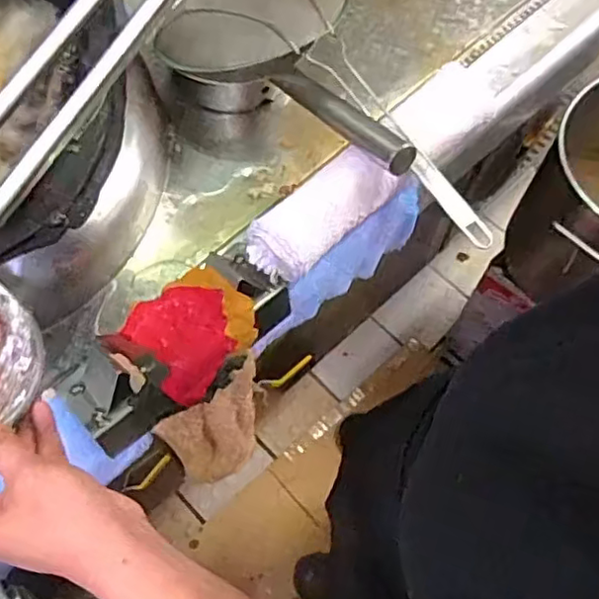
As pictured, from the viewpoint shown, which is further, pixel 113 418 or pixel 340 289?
pixel 340 289

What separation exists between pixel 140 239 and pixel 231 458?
0.328 m

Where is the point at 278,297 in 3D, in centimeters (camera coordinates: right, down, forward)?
(-2.5, 0.0, 68.1)

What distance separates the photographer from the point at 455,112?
84.0 cm

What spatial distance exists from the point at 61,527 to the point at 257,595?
41.07 inches

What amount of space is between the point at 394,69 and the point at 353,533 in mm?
903

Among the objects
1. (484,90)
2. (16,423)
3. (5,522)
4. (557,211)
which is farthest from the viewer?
(557,211)

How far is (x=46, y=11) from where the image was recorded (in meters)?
0.712

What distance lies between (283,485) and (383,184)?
0.839m

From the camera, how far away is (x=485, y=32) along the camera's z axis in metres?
0.942

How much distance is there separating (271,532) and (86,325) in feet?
2.466

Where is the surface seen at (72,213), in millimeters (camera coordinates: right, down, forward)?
(-247, -90, 682)

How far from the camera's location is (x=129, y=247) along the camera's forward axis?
778mm

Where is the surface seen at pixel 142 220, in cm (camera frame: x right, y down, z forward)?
(-19.8, -9.5, 79.4)

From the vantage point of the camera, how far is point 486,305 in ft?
4.297

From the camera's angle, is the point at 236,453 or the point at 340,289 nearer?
the point at 340,289

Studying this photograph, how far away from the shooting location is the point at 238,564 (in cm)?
127.4

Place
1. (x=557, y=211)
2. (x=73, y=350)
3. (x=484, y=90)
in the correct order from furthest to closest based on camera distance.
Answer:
(x=557, y=211) → (x=484, y=90) → (x=73, y=350)

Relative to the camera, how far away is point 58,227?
0.675 m

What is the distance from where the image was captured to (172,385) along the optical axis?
2.036ft

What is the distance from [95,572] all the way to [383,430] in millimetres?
1174

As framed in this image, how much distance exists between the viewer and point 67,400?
2.001ft

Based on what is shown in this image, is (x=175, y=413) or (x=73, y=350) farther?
(x=73, y=350)
